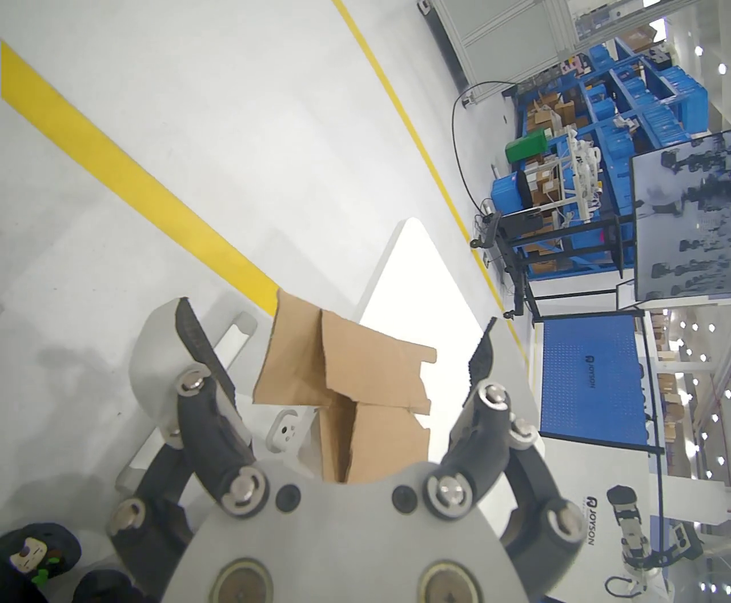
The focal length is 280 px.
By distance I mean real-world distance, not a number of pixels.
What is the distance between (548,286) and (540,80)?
12.911ft

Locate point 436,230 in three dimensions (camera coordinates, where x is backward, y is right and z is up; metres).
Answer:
(-1.812, 0.575, 0.503)

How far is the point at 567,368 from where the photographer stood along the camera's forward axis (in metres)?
3.111

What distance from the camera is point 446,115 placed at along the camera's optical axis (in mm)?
2166

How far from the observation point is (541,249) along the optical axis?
2858mm

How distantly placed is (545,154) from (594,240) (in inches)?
74.64

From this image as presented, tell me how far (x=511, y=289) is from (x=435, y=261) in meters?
3.143

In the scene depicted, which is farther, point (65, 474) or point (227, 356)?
point (227, 356)

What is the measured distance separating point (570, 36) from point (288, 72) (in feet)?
7.766

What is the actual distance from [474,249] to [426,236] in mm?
2196

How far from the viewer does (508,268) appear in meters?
2.567

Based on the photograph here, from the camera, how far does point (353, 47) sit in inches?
52.98

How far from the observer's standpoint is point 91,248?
578 mm

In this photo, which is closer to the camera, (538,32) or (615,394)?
(538,32)

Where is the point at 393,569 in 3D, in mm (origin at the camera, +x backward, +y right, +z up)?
(-47, 8, -48)

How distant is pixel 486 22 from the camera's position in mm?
2005

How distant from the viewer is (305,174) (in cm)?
104.8

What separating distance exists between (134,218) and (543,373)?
4.039 meters

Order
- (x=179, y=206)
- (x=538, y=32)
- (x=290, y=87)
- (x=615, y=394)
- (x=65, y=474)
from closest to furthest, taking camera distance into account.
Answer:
(x=65, y=474)
(x=179, y=206)
(x=290, y=87)
(x=538, y=32)
(x=615, y=394)

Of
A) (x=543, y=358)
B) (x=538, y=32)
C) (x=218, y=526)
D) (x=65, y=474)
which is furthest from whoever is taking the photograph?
(x=543, y=358)

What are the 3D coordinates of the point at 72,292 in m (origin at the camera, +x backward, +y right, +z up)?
(-0.545, -0.589, 0.029)

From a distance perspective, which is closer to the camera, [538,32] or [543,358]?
[538,32]

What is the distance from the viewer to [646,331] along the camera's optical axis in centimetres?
280.8
